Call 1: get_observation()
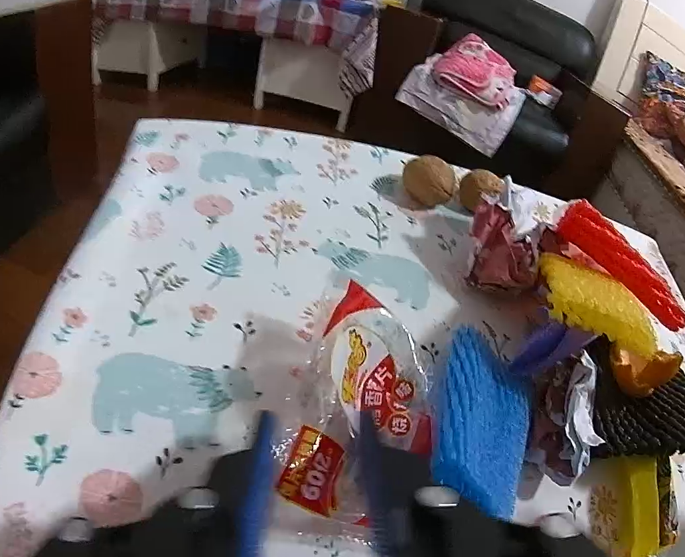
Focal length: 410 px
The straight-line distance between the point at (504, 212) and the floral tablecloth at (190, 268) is 7 inches.
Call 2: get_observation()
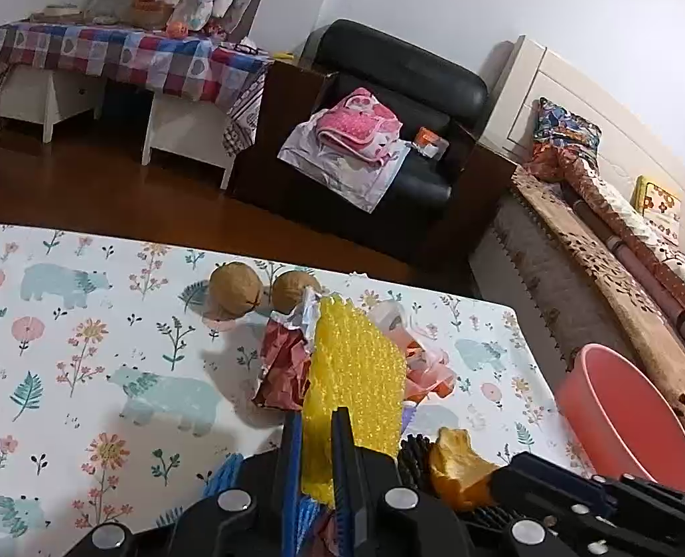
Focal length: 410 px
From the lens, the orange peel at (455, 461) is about 8 inches away.
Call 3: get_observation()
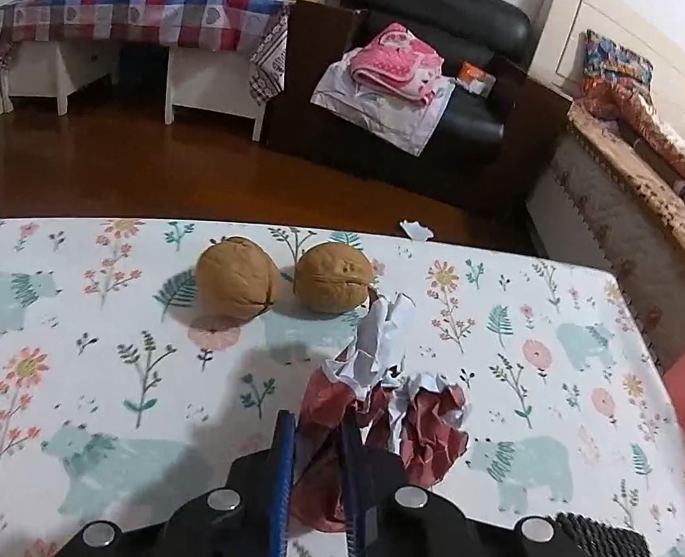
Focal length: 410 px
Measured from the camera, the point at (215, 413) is 6 inches away.
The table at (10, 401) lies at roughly 5 inches from the camera.
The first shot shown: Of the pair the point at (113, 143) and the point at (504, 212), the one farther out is the point at (113, 143).
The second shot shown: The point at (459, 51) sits 69 inches from the camera.
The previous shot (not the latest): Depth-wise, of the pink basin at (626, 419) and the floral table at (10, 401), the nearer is the floral table.
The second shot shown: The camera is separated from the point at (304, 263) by 51 inches.
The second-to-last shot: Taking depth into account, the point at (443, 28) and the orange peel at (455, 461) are 80 inches apart.
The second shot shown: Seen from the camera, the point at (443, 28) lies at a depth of 67 inches.
